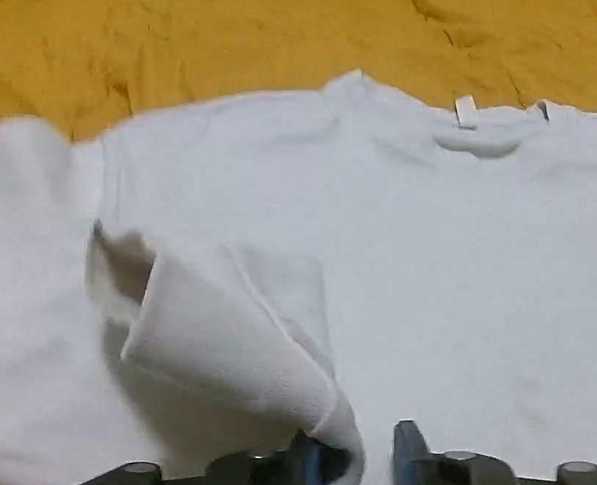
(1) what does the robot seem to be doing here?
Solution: folding clothing
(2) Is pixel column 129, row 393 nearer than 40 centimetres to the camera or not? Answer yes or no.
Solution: Yes
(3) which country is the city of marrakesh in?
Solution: morocco
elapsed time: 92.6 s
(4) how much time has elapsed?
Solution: 92.6 seconds have elapsed.
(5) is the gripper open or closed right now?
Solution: it looks open, with a gap between the two fingers.
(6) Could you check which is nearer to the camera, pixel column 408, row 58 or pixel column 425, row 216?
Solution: Pixel column 425, row 216
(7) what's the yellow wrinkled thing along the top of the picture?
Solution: a yellow cloth
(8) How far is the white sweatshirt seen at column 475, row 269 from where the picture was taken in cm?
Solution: Approx. 26.5 centimetres
